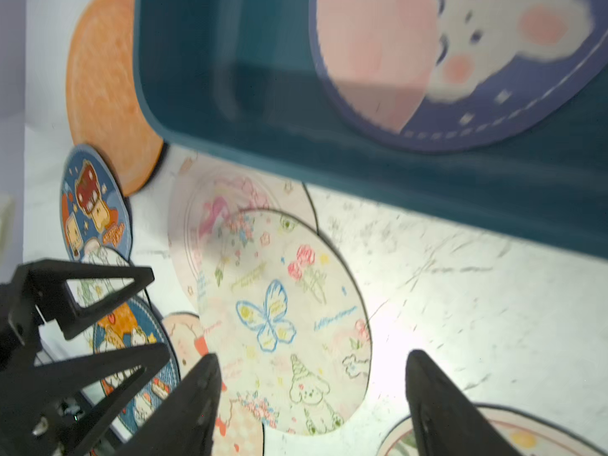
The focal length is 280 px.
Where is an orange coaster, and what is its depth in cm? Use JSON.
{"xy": [105, 114], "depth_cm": 33.8}
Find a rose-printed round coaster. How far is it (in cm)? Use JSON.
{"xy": [280, 304], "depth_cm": 24.2}
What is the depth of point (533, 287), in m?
0.159
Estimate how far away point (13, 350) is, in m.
0.171
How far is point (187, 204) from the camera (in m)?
0.290
